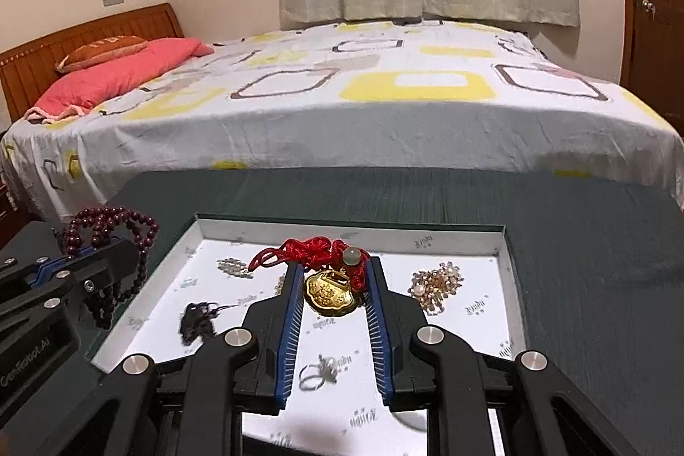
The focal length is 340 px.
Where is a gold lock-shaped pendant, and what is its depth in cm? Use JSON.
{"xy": [328, 290], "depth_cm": 12.4}
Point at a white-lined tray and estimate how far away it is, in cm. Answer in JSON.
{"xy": [343, 418], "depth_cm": 19.0}
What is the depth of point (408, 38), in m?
1.14
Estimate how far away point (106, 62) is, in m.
1.13
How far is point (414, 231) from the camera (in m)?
0.31
